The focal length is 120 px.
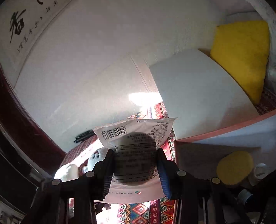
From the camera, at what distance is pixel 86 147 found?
0.70 m

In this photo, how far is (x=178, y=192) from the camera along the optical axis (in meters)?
0.06

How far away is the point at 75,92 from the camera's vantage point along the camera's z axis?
0.72 metres

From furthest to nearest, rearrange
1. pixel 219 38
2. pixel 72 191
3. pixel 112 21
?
pixel 112 21 → pixel 219 38 → pixel 72 191

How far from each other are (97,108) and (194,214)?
2.644 ft

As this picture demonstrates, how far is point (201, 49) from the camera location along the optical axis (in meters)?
0.57

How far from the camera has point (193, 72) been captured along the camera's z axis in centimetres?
46.7

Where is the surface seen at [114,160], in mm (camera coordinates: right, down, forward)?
(-22, 46, 104)

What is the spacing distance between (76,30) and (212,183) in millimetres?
820

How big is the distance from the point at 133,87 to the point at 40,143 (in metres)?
1.57

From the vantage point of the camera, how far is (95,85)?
27.63 inches

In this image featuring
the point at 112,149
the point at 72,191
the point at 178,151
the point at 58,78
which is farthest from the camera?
the point at 58,78

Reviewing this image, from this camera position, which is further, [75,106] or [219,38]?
[75,106]

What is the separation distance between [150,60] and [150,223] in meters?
0.72

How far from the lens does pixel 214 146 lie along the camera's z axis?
19.8cm

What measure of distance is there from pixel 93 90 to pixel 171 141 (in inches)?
22.39

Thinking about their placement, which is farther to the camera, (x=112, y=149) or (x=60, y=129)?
(x=60, y=129)

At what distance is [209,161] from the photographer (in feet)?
0.75

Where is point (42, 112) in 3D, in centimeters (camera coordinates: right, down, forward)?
(-83.4, -1.2, 78.9)

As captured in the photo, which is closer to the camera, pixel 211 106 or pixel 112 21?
pixel 211 106

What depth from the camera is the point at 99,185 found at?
0.07m

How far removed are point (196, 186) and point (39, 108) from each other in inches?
45.14

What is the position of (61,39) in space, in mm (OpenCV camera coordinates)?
(-469, -469, 530)
